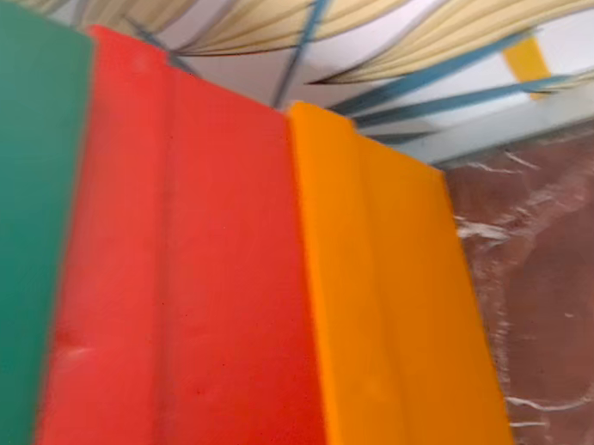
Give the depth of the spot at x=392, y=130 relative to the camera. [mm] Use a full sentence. The spot at x=392, y=130 appears at a camera distance of 445 millimeters.
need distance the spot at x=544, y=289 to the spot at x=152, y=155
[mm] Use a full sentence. The actual distance between the spot at x=544, y=289 and the spot at x=152, y=155 is close to 209 millimeters.
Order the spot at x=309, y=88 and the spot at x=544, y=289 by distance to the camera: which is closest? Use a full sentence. For the spot at x=309, y=88 versus the spot at x=544, y=289, closer to the camera is the spot at x=544, y=289.
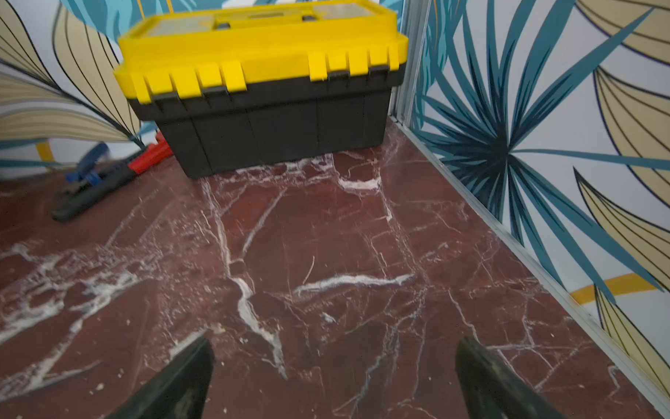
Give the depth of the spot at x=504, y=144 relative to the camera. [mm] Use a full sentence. The spot at x=504, y=144 appears at a camera distance of 344 millimeters.
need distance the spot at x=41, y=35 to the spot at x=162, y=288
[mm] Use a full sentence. The actual distance between the spot at x=41, y=35 and the spot at x=162, y=288 is close to 395 millimeters.
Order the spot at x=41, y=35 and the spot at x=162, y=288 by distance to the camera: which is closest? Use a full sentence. For the spot at x=41, y=35 versus the spot at x=162, y=288, closer to the camera is the spot at x=162, y=288.
